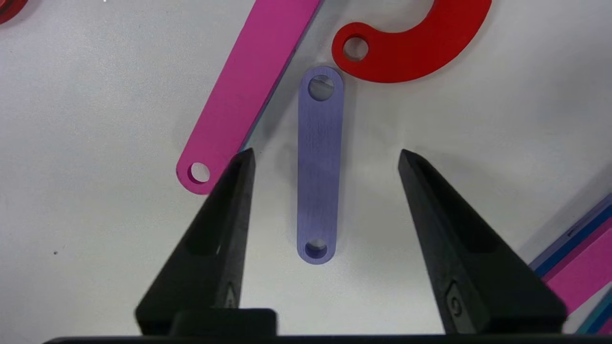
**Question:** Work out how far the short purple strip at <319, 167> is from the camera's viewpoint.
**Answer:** Approximately 0.132 metres

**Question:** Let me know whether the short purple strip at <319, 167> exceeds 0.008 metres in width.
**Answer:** Yes

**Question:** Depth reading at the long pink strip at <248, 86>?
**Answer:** Approximately 0.119 metres

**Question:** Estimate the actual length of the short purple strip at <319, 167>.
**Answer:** Approximately 0.089 metres

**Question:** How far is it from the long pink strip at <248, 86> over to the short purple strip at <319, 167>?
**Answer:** Approximately 0.044 metres

